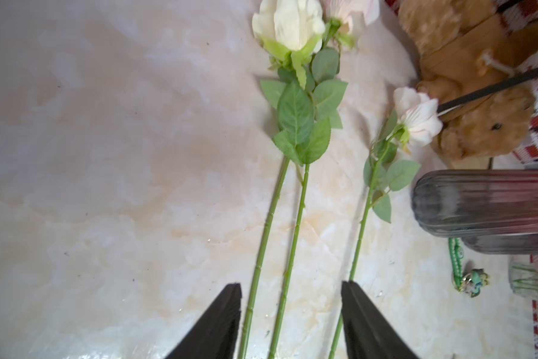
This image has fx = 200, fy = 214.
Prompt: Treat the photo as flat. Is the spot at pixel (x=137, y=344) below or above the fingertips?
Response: below

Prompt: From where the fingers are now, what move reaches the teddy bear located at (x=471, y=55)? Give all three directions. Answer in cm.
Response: 28.3 right, 10.5 up and 30.2 forward

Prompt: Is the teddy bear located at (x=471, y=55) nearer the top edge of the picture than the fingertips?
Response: yes

